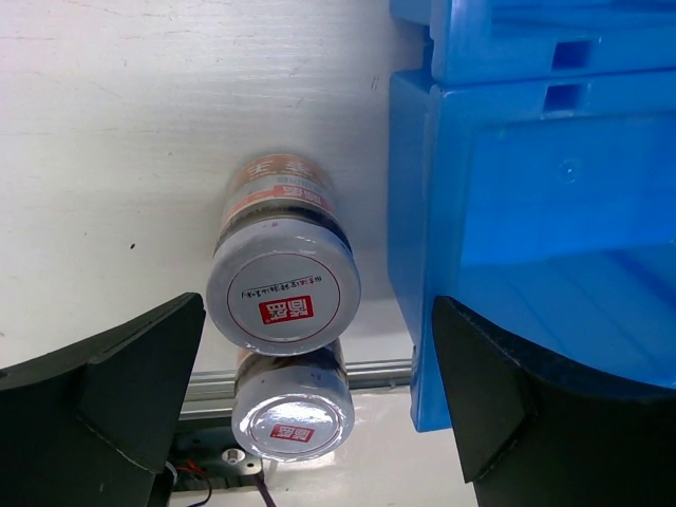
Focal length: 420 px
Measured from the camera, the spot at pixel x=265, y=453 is 21.4 centimetres away.
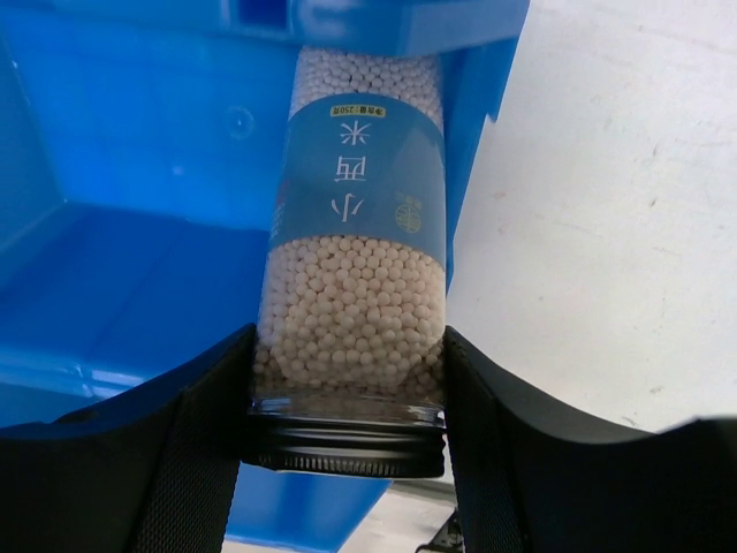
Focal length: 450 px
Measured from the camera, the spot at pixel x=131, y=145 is 23.8 centimetres away.
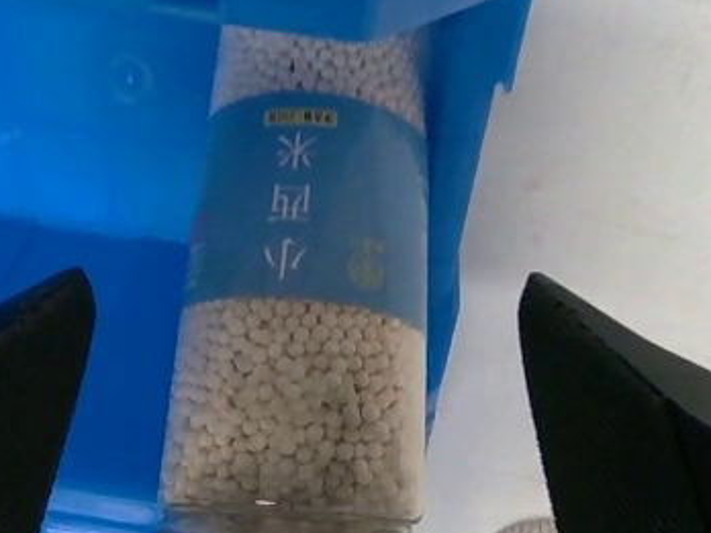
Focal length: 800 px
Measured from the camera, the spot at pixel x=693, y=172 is 26.4 centimetres away.
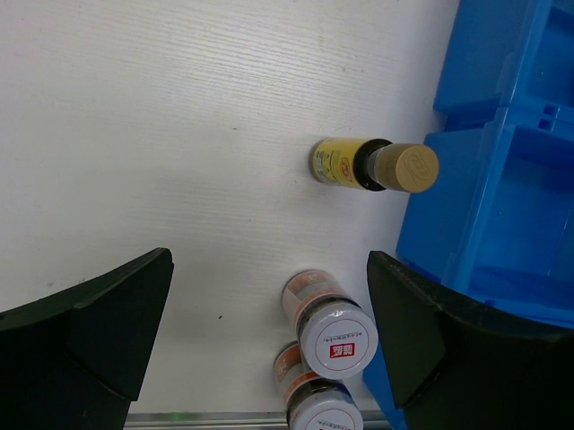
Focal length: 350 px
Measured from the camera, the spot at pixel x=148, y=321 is 12.6 centimetres away.
